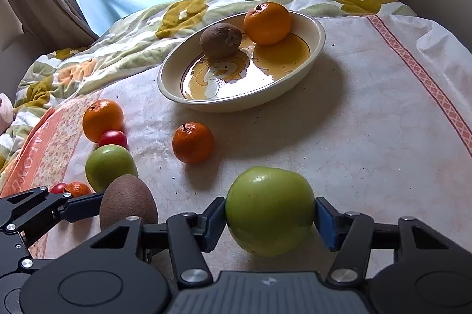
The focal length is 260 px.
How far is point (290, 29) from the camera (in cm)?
30.2
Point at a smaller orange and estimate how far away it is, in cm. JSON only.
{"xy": [193, 142], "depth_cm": 20.2}
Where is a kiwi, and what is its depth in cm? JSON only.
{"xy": [222, 39], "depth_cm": 28.1}
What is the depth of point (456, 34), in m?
0.64
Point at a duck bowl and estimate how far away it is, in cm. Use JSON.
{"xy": [248, 79], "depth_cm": 26.8}
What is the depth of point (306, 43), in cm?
28.5
